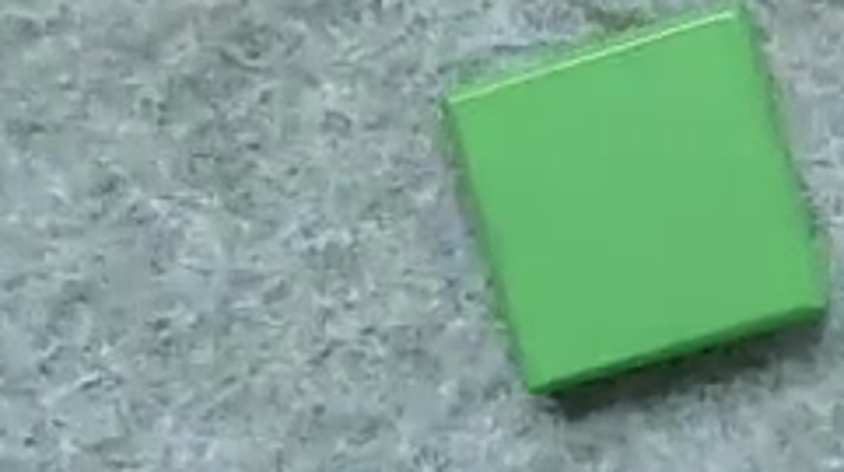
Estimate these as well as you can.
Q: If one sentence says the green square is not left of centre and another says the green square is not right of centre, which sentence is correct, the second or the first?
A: The first
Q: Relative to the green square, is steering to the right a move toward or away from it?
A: Toward
